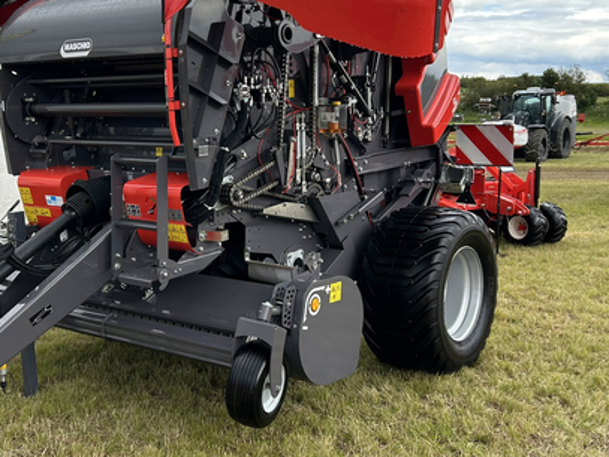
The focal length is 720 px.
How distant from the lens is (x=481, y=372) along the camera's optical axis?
4.43 metres

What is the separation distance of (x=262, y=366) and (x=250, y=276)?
3.00 feet

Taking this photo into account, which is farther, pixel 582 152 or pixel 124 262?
pixel 582 152

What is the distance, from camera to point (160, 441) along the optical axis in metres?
3.51

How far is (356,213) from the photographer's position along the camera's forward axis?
4.37 metres

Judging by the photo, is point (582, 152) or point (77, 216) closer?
point (77, 216)

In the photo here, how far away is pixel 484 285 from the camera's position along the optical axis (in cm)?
480

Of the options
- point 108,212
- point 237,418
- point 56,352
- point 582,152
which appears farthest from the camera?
point 582,152

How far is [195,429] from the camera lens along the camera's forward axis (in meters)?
3.61

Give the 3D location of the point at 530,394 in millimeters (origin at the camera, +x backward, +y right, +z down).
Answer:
(-4095, 1250, 919)

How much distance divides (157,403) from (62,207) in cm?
120

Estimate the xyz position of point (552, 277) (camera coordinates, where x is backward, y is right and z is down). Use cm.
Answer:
(-667, 225, 44)

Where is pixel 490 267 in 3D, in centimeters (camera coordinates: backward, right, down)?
(-476, 121, 25)

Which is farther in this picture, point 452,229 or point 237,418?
point 452,229

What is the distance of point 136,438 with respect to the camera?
3531 millimetres

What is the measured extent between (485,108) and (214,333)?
19991mm

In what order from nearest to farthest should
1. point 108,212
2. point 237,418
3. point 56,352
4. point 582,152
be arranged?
1. point 237,418
2. point 108,212
3. point 56,352
4. point 582,152

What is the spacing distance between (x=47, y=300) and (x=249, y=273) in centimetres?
114

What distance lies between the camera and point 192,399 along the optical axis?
3966mm

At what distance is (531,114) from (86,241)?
2009 cm

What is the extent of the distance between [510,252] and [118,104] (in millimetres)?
5261

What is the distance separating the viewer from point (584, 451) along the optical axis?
3.49 meters

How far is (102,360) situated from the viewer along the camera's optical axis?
4.50 m
